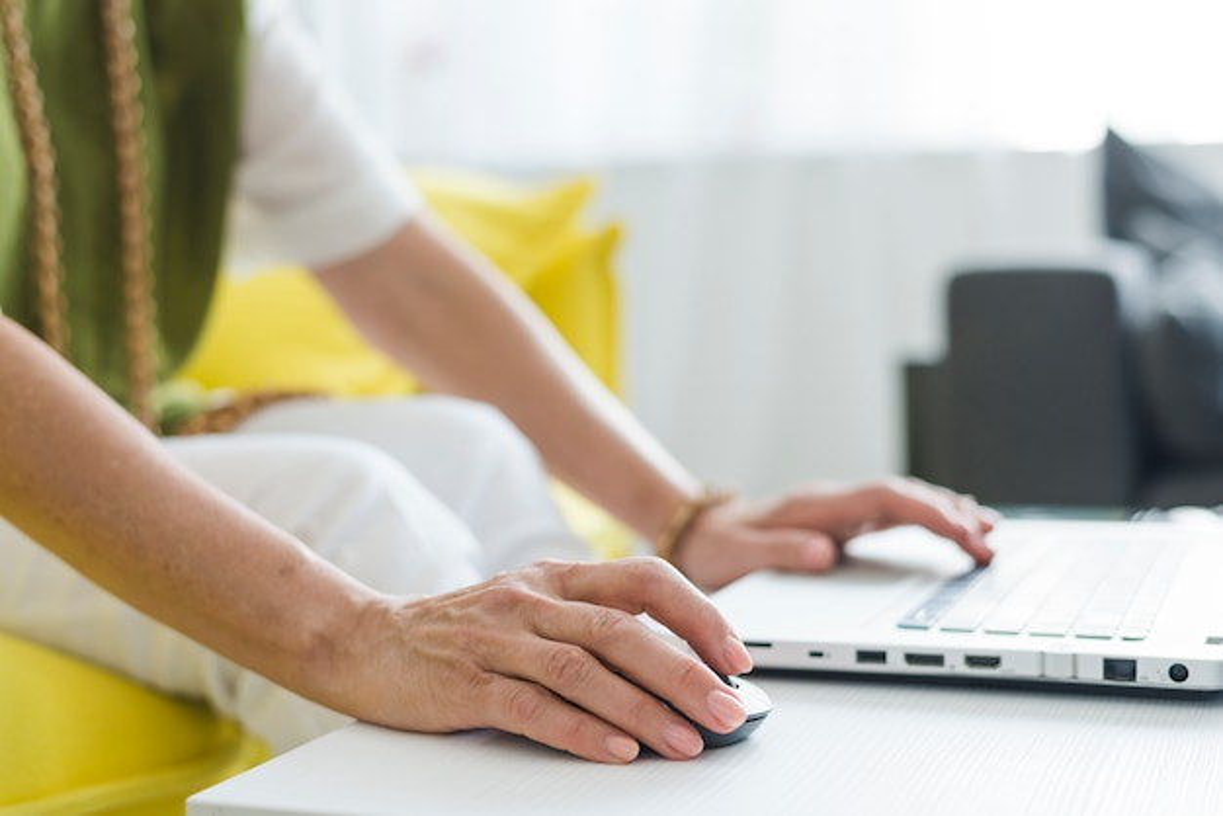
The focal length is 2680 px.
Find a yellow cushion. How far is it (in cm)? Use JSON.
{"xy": [346, 366], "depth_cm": 251.6}
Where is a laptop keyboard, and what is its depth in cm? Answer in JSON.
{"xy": [1057, 592], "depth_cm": 131.2}
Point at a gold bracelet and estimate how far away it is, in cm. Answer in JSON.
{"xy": [686, 522], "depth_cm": 158.2}
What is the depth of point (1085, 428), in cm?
242.4
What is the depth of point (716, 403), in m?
3.30
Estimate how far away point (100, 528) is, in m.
1.25
